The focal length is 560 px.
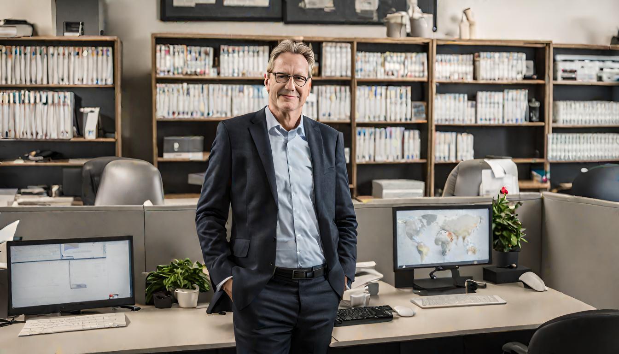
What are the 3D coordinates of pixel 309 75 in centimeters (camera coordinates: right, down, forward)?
(0, -33, 180)

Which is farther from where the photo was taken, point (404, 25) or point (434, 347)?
point (404, 25)

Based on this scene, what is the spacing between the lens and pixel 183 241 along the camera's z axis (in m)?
2.39

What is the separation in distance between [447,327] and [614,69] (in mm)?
4332

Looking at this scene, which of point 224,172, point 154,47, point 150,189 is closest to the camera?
point 224,172

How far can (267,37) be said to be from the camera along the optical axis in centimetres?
463

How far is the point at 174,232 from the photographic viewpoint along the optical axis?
2381 millimetres

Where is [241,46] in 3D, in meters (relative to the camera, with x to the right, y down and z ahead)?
(-0.58, -1.12, 4.76)

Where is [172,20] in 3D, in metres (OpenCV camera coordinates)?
(-1.18, -1.35, 4.79)

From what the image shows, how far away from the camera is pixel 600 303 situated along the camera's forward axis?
2520 millimetres

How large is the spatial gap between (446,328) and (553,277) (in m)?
1.03

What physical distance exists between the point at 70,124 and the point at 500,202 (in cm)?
345

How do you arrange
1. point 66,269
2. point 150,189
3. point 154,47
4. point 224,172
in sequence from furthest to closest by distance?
point 154,47 > point 150,189 > point 66,269 > point 224,172

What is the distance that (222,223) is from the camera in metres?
1.78

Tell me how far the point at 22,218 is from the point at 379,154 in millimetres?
3197

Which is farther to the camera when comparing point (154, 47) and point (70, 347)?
point (154, 47)

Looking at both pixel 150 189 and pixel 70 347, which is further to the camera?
pixel 150 189

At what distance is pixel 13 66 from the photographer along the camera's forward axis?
446cm

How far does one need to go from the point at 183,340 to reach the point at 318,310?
487 millimetres

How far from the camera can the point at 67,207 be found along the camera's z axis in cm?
231

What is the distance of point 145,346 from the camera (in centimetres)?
180

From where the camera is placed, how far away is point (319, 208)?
177 cm

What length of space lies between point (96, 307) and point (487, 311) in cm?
152
